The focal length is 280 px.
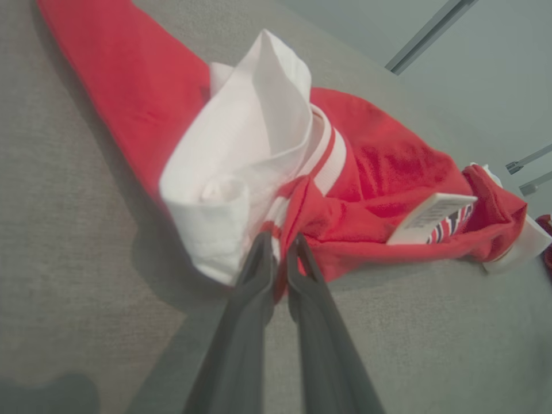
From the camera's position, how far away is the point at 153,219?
132mm

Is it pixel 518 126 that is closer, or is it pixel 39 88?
pixel 39 88

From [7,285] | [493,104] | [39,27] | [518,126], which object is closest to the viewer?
[7,285]

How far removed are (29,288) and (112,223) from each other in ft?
0.120

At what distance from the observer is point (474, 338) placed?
240mm

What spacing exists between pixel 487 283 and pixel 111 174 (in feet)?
1.166

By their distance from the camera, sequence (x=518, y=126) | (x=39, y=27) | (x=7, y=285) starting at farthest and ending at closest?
(x=518, y=126), (x=39, y=27), (x=7, y=285)

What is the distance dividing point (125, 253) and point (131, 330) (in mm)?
31

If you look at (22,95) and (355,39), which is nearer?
(22,95)

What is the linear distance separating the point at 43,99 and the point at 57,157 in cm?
3.2

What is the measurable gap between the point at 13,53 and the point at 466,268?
37.5 cm

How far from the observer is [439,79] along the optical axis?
81.8 centimetres

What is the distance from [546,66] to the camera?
82.0cm

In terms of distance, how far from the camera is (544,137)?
112.4 centimetres

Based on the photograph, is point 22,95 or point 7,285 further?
point 22,95

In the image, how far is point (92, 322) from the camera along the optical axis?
10.5cm

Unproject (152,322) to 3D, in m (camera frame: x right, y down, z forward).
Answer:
(-0.051, 0.047, 0.115)

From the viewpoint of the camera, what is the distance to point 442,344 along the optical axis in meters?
0.212

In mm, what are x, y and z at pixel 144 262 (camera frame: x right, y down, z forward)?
(-56, 24, 122)

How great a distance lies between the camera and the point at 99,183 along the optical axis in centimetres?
12.7

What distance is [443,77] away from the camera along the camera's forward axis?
816 millimetres

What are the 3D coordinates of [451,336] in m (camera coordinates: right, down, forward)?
(0.145, 0.107, 0.222)

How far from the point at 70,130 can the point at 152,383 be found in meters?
0.116
